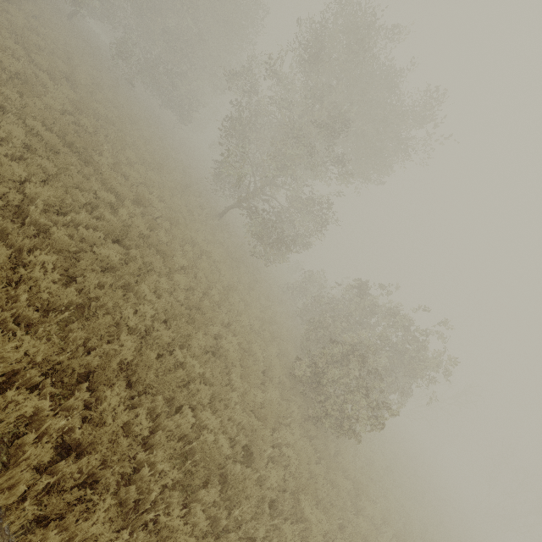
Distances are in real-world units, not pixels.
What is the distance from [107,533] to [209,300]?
700 cm

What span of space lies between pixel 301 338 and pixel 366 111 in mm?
15872

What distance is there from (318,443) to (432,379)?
7.65 m

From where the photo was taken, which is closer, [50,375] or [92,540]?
[92,540]

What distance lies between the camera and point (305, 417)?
11.1 metres

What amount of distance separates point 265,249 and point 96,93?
1340 cm

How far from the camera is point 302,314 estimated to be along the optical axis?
831 inches

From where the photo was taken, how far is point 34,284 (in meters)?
4.51

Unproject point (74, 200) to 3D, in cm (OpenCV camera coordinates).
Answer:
(-537, -194, 743)

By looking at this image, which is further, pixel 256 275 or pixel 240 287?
pixel 256 275

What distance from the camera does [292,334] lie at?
18016mm

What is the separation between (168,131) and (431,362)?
3330 cm

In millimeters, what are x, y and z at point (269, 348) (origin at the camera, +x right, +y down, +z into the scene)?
(-56, 3431, 12000)

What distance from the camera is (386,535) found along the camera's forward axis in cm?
999

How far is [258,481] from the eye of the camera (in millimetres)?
6500

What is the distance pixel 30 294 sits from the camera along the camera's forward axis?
4.58 m

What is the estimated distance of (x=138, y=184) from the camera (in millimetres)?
12055

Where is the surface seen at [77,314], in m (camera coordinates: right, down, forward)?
(-3.87, 0.87, 5.42)

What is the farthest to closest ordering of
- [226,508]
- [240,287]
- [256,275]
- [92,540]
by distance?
[256,275] > [240,287] > [226,508] > [92,540]

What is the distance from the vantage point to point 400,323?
1400cm

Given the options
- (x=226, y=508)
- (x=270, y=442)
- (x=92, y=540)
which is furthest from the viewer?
(x=270, y=442)
